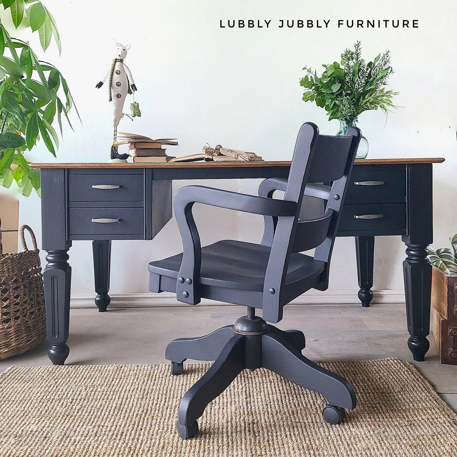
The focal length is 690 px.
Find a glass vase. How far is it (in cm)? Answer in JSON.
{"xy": [362, 139], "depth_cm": 298.0}
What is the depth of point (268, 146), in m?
3.454
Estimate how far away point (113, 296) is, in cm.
352.9
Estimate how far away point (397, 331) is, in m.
3.085
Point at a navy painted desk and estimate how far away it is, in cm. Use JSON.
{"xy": [151, 206], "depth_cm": 266.1}
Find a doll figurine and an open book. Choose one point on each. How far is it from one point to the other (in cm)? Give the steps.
Doll figurine: pixel (118, 93), depth ≈ 295.1 cm
Open book: pixel (143, 139), depth ≈ 281.7 cm
Gap across the image ≈ 24.7 cm
Depth gap = 295.1 − 281.7 = 13.4 cm
Straight-line distance = √(gap across the image² + depth gap²) = √(24.7² + 13.4²) = 28.1 cm
